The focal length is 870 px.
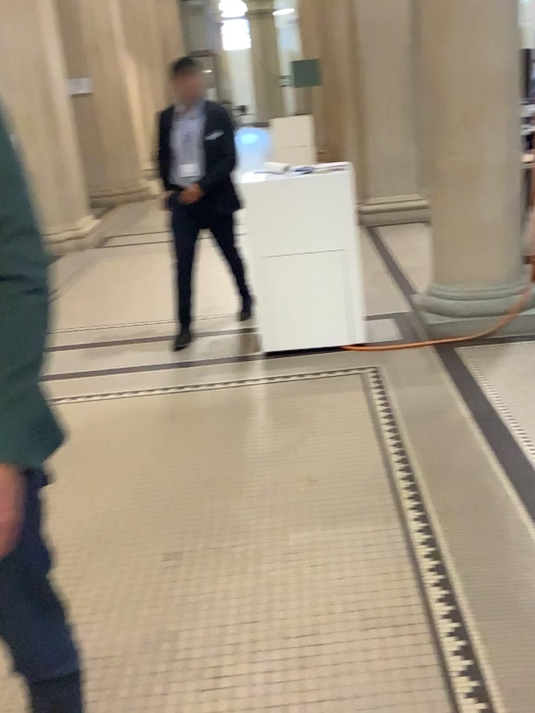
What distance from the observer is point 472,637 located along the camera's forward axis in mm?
2309

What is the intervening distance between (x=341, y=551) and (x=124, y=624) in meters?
0.72

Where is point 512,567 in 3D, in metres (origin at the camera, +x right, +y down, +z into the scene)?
(0.74, 0.63, 2.59)

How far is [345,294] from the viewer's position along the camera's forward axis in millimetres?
4837

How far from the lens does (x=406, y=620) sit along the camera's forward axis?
7.96ft

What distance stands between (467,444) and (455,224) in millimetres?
1715

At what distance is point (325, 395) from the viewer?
4213 millimetres

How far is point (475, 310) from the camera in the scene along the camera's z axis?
194 inches

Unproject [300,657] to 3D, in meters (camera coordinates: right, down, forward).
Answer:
(0.09, 0.80, 2.33)

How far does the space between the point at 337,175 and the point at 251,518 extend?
2.25 metres

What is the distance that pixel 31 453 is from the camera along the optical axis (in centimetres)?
127

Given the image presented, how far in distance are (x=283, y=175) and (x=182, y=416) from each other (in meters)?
1.45

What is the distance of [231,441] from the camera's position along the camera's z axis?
3806mm

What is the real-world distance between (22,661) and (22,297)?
75 centimetres

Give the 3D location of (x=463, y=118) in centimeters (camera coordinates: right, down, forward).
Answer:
(105, -127, 457)

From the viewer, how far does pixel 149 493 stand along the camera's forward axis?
133 inches

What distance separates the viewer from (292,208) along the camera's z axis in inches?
184
